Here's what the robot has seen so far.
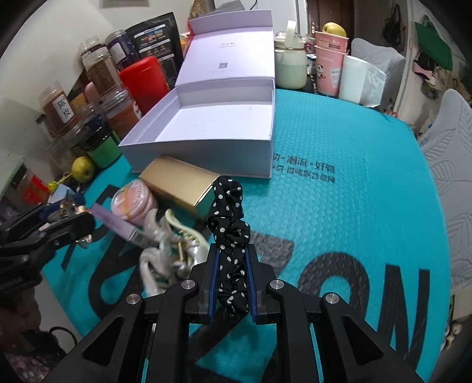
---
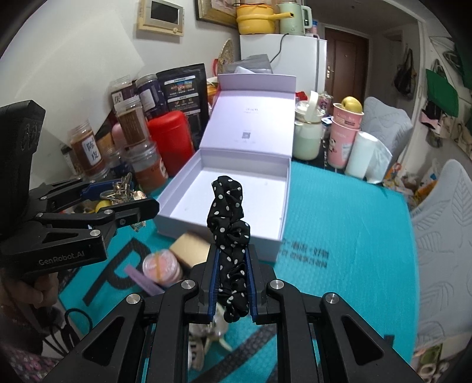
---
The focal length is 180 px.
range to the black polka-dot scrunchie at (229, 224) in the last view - 12.1 cm
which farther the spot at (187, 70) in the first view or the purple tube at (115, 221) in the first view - the spot at (187, 70) in the first view
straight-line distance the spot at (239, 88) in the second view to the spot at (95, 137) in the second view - 41.5 cm
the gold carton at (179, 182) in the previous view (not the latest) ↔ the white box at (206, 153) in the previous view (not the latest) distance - 5.0 cm
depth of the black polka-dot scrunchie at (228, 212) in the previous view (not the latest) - 12.7 cm
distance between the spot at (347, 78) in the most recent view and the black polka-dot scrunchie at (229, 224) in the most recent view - 400.0 cm
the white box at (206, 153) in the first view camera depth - 21.1 cm
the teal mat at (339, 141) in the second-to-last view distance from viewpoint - 24.9 cm
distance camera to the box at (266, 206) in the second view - 35.5 cm
